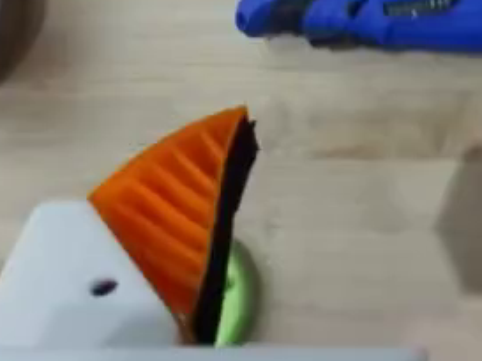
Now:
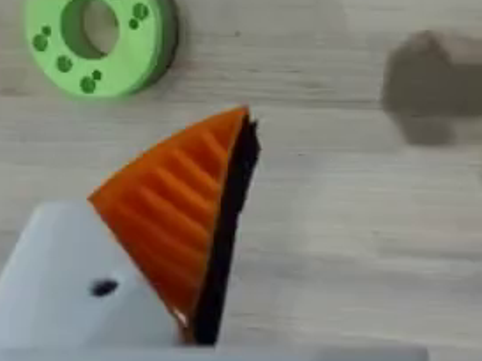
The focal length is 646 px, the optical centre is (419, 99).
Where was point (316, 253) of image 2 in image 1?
out of view
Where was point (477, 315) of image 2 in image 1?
out of view
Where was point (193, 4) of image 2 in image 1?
[273, 276]
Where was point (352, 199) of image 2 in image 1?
out of view
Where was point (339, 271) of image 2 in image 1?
out of view
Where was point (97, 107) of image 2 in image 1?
out of view
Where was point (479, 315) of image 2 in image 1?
out of view
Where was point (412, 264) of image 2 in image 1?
out of view
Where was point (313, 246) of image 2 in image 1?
out of view
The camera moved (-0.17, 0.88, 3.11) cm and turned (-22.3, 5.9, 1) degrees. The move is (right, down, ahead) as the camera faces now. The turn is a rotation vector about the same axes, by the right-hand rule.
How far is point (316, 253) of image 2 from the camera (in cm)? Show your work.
Match in image 1: out of view, so can't triangulate
Estimated depth ≈ 41.1 cm
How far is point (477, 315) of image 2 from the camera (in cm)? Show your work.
Match in image 1: out of view, so can't triangulate
Estimated depth ≈ 40.4 cm
